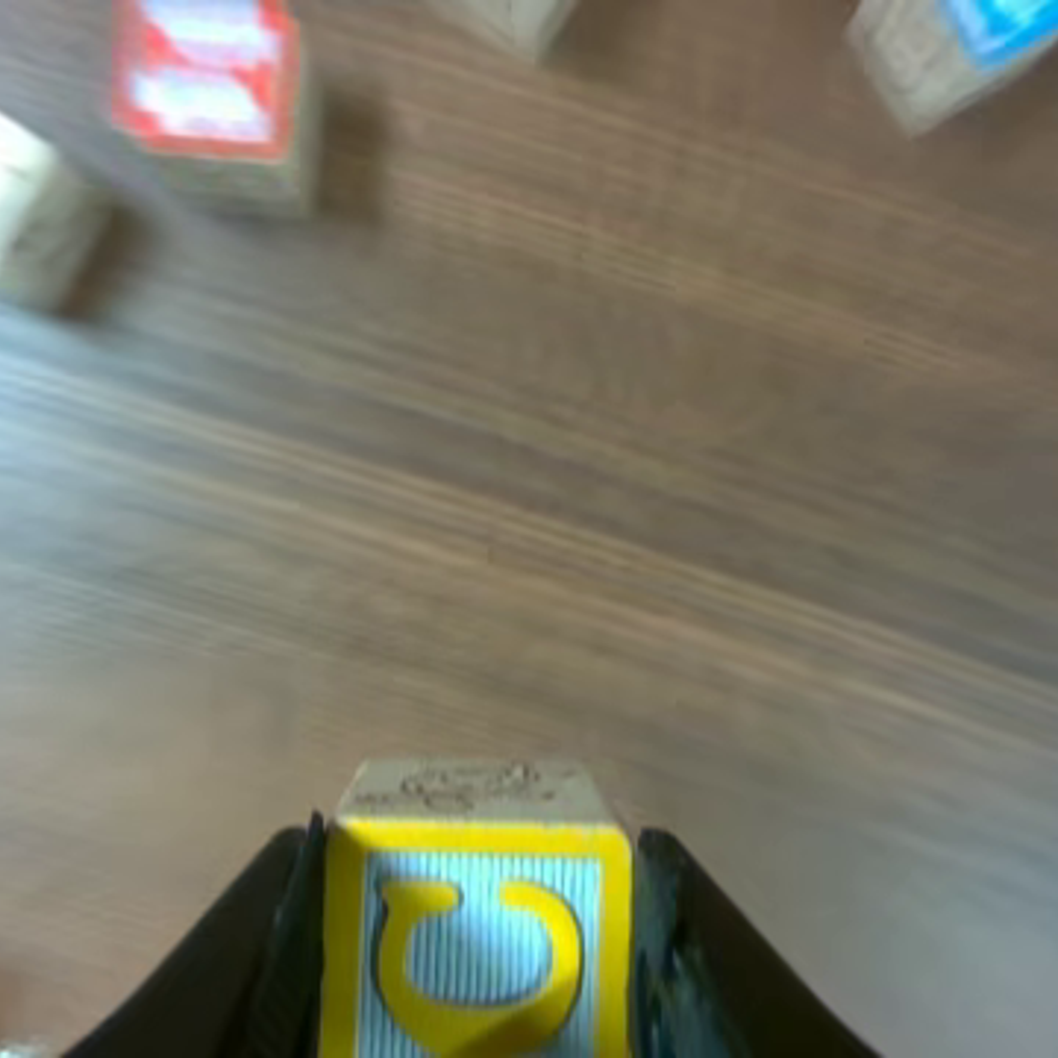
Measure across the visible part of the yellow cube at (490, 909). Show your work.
Physical size ≈ 2.7 cm
Endpoints: (327, 909), (630, 909)
Size in pixels = 630 − 327 = 303 px
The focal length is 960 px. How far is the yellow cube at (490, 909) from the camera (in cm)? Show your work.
Distance = focal length × physical size / size in pixels = 960 × 2.7 / 303 = 8.6 cm
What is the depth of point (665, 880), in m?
0.08
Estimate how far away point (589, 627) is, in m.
0.21
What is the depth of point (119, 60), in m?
0.21
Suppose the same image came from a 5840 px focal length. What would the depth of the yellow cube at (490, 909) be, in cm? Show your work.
Distance = focal length × physical size / size in pixels = 5840 × 2.7 / 303 = 52.0 cm
